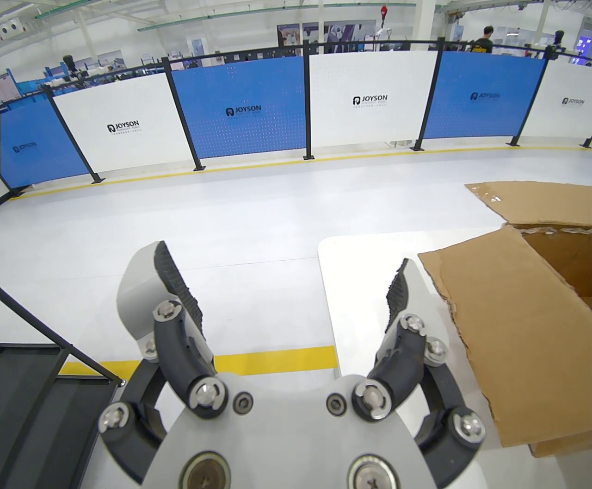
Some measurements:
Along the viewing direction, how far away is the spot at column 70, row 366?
101.1 cm.
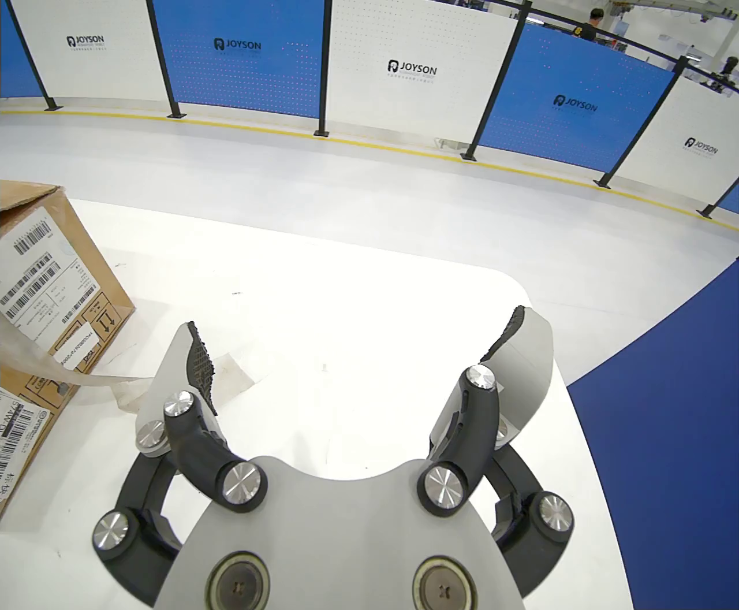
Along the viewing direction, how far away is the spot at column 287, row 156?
210.7 cm.
